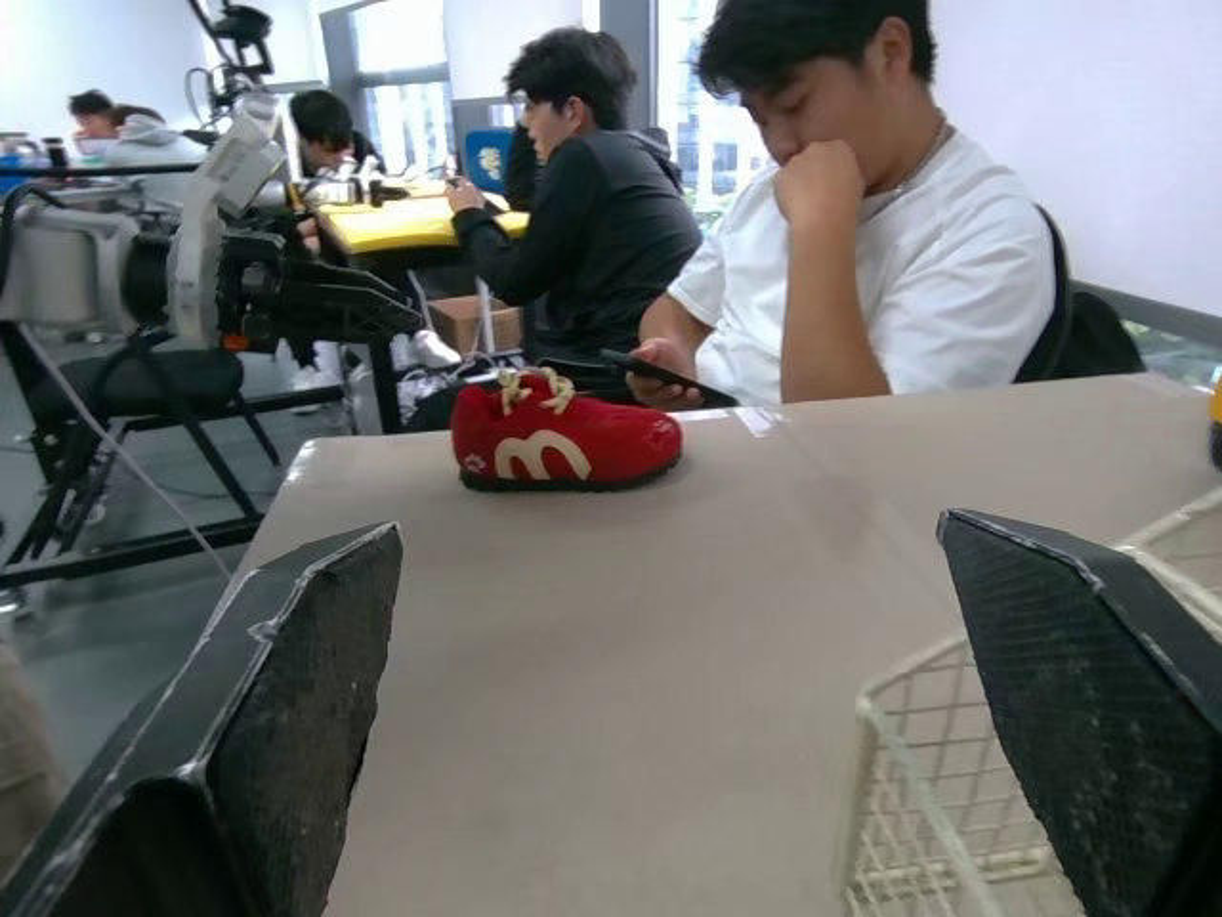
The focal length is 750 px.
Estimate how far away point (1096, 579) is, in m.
0.071
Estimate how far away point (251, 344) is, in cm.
41.3
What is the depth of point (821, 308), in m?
0.700
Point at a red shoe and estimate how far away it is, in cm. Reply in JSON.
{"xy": [527, 434], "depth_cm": 49.2}
